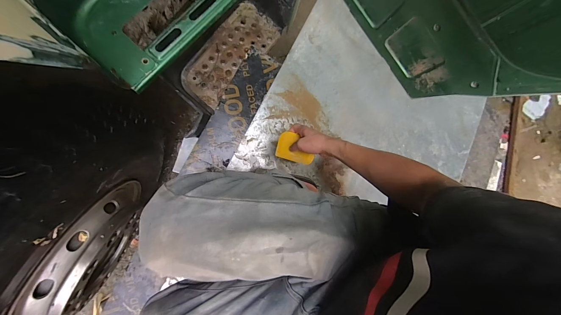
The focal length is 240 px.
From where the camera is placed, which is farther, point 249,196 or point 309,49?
point 309,49

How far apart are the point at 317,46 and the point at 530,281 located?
808 mm

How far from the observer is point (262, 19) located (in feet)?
2.936

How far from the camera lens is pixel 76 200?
1.904ft

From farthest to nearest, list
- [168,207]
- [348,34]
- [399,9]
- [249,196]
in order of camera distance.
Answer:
[348,34], [399,9], [249,196], [168,207]

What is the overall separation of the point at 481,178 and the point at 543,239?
1.020 meters

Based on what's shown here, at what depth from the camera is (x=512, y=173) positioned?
1.873m

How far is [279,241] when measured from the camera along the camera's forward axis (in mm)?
317

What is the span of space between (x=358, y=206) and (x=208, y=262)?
270 mm

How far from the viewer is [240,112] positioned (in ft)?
2.434

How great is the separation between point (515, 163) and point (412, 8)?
2.059 meters

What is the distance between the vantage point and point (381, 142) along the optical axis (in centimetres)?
85.5

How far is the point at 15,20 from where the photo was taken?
0.245m

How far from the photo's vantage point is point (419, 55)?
1.929 ft

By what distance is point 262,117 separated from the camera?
0.756 m

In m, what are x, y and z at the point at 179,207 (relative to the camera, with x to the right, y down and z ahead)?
(-0.126, 0.062, 0.297)

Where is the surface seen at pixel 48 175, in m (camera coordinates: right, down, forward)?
(-0.484, 0.038, 0.493)

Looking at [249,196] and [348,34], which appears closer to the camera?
[249,196]

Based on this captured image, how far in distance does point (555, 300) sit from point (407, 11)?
59.4 cm

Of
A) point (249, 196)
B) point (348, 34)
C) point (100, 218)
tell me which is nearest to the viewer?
point (249, 196)

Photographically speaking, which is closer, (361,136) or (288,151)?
(288,151)

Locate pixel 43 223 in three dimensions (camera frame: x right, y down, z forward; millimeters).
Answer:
(-504, 140, 504)

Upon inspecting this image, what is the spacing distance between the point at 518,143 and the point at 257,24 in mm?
2323
